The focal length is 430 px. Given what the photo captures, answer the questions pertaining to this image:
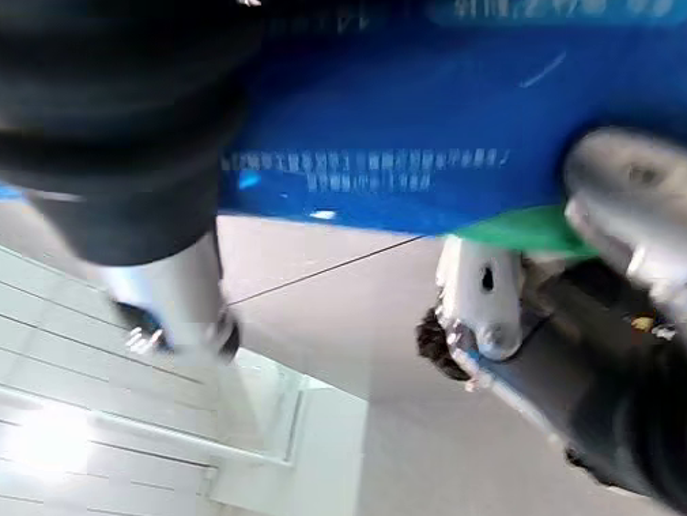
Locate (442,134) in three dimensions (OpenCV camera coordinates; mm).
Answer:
(26, -33, 116)

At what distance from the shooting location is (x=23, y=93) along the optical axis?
5.6 centimetres

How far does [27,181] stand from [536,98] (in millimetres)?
113

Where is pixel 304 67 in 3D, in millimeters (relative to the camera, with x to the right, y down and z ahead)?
(-10, -49, 112)

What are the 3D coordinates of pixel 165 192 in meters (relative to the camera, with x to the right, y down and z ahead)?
(-0.032, -0.011, 0.075)

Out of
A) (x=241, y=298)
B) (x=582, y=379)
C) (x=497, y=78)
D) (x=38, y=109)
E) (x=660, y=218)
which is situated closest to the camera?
(x=38, y=109)

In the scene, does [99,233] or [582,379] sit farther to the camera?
[582,379]

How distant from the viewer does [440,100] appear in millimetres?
113

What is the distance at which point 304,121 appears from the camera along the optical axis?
0.378ft

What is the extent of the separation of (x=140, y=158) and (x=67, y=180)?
1.1 cm

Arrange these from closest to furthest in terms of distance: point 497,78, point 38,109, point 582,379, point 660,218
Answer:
1. point 38,109
2. point 660,218
3. point 497,78
4. point 582,379

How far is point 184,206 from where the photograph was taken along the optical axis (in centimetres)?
8.1

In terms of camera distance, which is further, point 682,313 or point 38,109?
point 682,313

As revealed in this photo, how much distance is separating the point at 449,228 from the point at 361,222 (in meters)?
0.027

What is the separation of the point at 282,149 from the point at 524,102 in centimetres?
6.4

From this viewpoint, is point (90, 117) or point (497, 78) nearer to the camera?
point (90, 117)

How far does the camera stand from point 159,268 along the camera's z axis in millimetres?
120

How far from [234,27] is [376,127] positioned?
0.055 metres

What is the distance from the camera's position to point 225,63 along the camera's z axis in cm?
6.7

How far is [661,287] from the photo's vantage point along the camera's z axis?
0.346 ft

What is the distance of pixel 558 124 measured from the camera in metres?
0.115

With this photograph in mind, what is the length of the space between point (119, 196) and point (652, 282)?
0.375 ft

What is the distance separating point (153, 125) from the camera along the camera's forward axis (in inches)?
2.62
